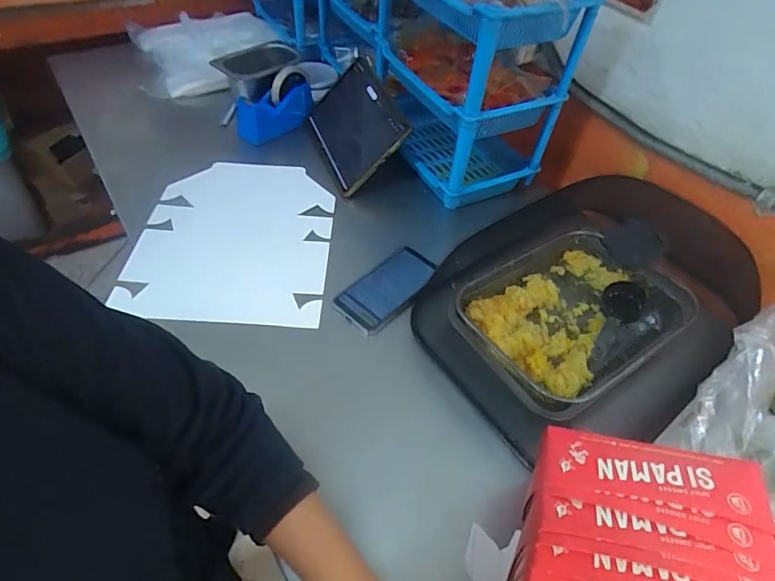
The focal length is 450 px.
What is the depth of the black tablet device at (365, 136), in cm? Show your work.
Opposite edges: (364, 57), (345, 197)
Real size ~ 26.4 cm
Size in pixels = sqrt((364 - 345)**2 + (197 - 57)**2) = 141 px
Distance = focal length * real size / size in pixels = 450 * 26.4 / 141 = 84.3 cm
